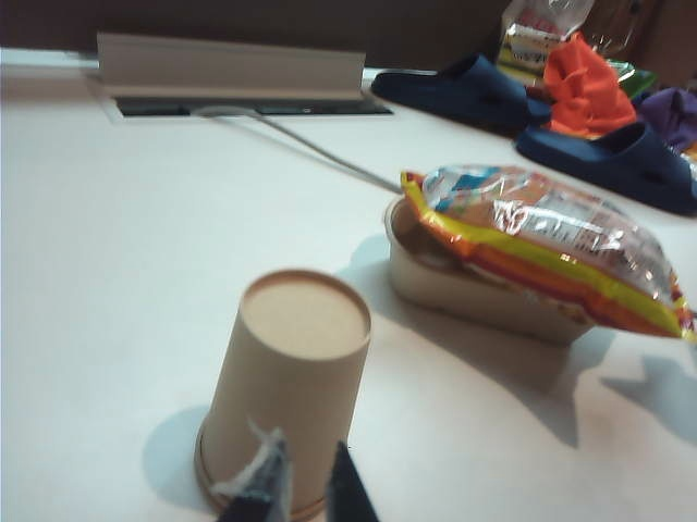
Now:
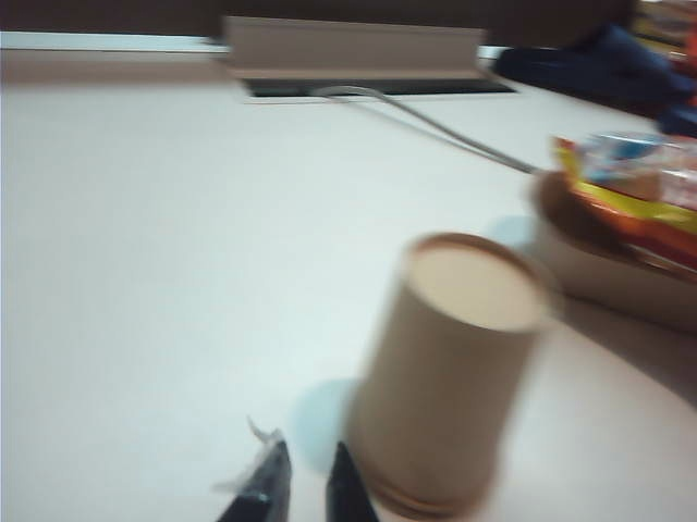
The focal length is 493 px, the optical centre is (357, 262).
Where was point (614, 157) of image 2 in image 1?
[456, 188]
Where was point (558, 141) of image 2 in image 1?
[407, 176]
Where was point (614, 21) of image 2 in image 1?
[482, 51]
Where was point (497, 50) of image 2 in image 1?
[374, 73]
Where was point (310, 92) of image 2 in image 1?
[189, 111]
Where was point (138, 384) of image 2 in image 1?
out of view
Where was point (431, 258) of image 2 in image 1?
[267, 293]
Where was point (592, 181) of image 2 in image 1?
[437, 209]
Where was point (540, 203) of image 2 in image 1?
[395, 228]
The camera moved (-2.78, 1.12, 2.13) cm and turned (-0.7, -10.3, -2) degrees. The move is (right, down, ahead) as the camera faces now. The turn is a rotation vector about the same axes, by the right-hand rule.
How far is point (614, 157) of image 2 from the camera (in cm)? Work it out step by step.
Same point in image 1: (456, 188)
Lens distortion: small
Corrected for the turn = (456, 188) rotated by (0.7, 10.3, 2) degrees = (556, 183)
Parallax in x = 556 − 614 = -58 px
Pixels from centre = 556 − 357 = 199 px
Depth = (focal length × move right − pixels from centre × move ahead) / parallax = (493 × (-2.78) − 199 × 2.13) / (-58) = (-1370.54 − 423.87) / (-58) = -1794.41 / (-58) = 30.9 cm
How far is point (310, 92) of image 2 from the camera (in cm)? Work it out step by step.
Same point in image 1: (189, 111)
Lens distortion: small
Corrected for the turn = (189, 111) rotated by (0.7, 10.3, 2) degrees = (288, 107)
Parallax in x = 288 − 310 = -22 px
Pixels from centre = 288 − 357 = -69 px
Depth = (focal length × move right − pixels from centre × move ahead) / parallax = (493 × (-2.78) − (-69) × 2.13) / (-22) = (-1370.54 − (-146.97)) / (-22) = -1223.57 / (-22) = 55.6 cm
